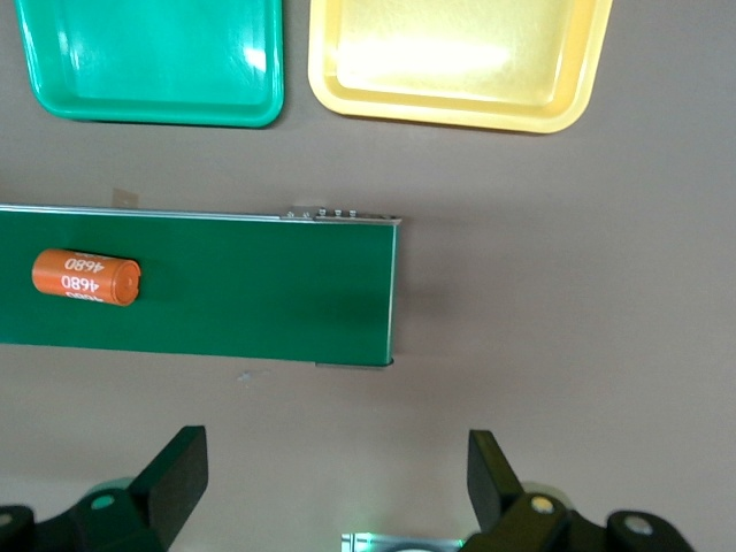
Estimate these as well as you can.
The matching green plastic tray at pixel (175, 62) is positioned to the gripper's left.
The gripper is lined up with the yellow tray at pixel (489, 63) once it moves 12.8 centimeters to the right and 23.5 centimeters up.
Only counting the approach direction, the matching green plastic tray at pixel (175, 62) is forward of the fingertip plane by 31.3 centimeters.
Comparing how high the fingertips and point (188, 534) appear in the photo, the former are higher.
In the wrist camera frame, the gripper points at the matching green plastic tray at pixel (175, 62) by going up.
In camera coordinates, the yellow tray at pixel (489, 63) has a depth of 42.9 centimeters.
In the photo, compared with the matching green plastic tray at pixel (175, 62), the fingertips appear lower.
